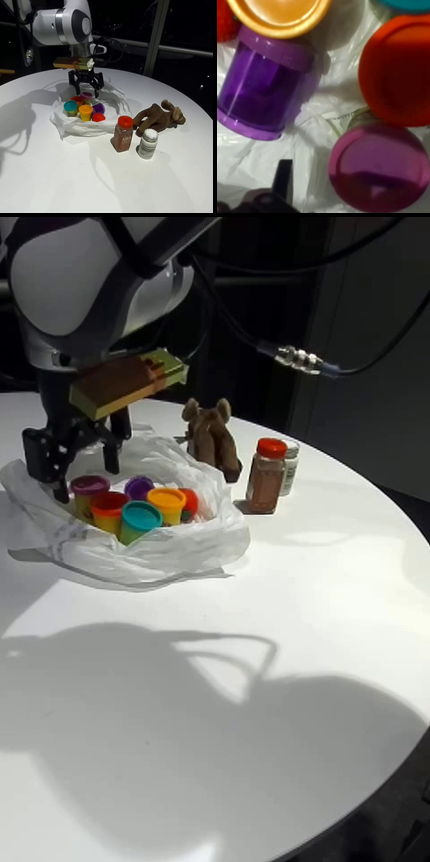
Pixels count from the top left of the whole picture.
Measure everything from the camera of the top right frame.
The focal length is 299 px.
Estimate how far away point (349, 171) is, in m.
0.162
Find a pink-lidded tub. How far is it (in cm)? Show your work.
Position in the image: (379, 171)
Edge pixels: (331, 154), (429, 183)
Size in pixels = √((429 - 331)² + (183 - 154)²) = 102 px
Actual size ≈ 5.3 cm
Depth = focal length × actual size / size in pixels = 299 × 5.3 / 102 = 15.5 cm
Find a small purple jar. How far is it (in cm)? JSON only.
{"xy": [261, 91], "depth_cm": 16.6}
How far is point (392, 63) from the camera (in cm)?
14.2
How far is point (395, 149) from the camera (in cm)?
15.4
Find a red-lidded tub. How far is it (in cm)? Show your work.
Position in the image: (417, 70)
Edge pixels: (413, 15), (420, 126)
Size in pixels = √((420 - 413)² + (126 - 15)²) = 111 px
Actual size ≈ 5.2 cm
Depth = focal length × actual size / size in pixels = 299 × 5.2 / 111 = 14.0 cm
